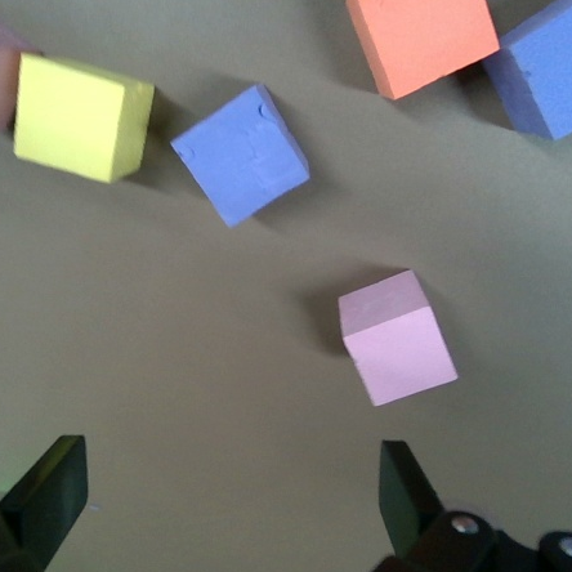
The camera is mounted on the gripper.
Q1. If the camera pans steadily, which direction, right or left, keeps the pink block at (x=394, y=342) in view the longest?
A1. Right

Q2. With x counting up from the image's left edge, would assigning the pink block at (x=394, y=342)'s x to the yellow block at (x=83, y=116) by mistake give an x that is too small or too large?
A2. Too large

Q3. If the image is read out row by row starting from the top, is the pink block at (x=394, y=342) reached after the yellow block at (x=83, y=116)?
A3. Yes

